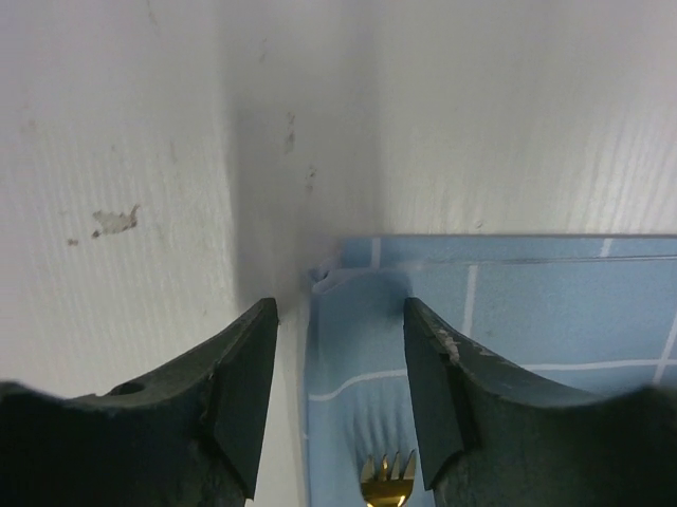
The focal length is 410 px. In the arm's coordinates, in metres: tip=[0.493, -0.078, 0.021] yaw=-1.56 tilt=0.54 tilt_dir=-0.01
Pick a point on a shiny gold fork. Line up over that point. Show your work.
Shiny gold fork: at (384, 490)
Where the gripper would land: (338, 305)
Gap right in the picture ≈ 0.020 m
Gap up in the picture ≈ -0.094 m
Picture right, in the arm's axes = (cos(yaw), sin(yaw)) = (cos(-1.56), sin(-1.56)) = (0.011, -1.000)
Picture up, in the arm's axes = (-sin(yaw), cos(yaw)) = (1.000, 0.011)
Move = gap right × picture right + gap up × picture up = 0.020 × (0.011, -1.000) + (-0.094) × (1.000, 0.011) = (-0.094, -0.021) m
Target = tip + move = (0.493, -0.078) + (-0.094, -0.021) = (0.399, -0.099) m
Length of the move = √((-0.094)² + (-0.021)²) = 0.096 m
Lined up already (within 0.02 m)? 0.096 ≥ 0.02, so no
